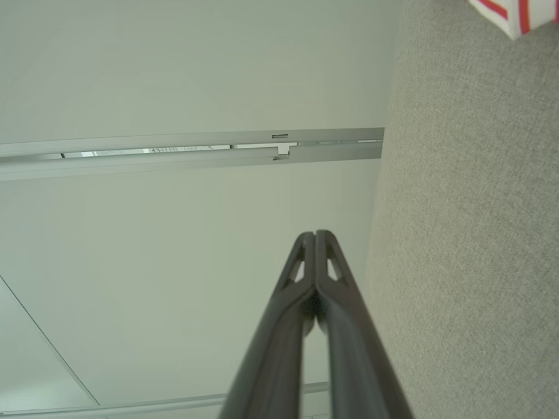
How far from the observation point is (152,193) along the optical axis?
2.343ft

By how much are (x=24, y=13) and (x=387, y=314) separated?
2.451ft

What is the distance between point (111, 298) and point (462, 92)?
911 mm

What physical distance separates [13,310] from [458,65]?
1119mm

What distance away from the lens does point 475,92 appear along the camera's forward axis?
0.196 metres

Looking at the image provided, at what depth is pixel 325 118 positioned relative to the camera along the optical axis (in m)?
0.656

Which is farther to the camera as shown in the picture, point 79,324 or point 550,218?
point 79,324

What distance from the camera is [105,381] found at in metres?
1.025

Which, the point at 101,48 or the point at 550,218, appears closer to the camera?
the point at 550,218

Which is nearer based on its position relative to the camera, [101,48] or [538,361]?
[538,361]

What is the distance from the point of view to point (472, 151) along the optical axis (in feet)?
0.657

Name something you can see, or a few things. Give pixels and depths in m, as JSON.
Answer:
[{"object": "garment", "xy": [511, 4], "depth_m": 0.124}]

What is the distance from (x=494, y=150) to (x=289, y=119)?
508mm

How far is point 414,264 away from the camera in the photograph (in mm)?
292

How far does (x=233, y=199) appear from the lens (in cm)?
72.9

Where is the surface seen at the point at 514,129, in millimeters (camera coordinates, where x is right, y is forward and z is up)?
(130, 164, 44)

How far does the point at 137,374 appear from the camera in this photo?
1011 millimetres

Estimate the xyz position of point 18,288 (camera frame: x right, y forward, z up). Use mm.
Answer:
(-666, 828, -201)
